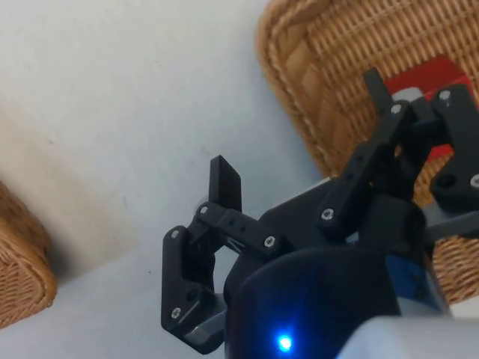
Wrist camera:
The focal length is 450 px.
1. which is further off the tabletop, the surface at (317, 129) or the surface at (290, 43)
surface at (317, 129)
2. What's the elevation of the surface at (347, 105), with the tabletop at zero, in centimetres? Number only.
1.6
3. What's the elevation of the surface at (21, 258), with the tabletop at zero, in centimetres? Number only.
6.6
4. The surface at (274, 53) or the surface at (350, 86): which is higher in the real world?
surface at (274, 53)
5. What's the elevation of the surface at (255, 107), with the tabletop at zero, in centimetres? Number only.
0.0
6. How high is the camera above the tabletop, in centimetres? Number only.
35.7
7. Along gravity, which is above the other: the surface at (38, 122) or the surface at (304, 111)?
surface at (304, 111)
